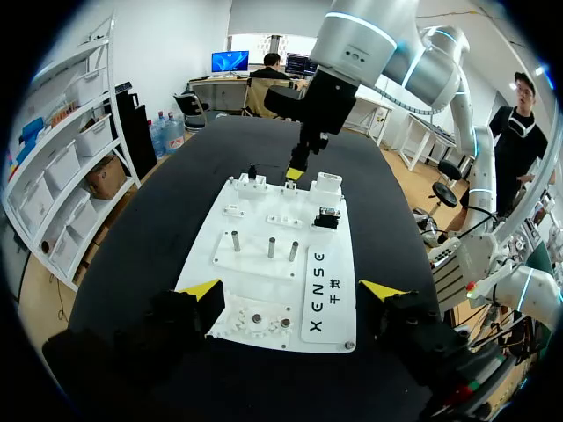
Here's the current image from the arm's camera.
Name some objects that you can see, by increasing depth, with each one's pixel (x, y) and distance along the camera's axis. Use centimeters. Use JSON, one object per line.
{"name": "white assembly board", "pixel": [288, 282], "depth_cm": 24.3}
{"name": "black office chair", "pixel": [197, 115], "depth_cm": 97.3}
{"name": "black office chair", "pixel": [424, 219], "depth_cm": 146.5}
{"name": "computer monitor", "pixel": [296, 64], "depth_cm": 216.2}
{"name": "white desk", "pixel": [374, 125], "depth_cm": 249.9}

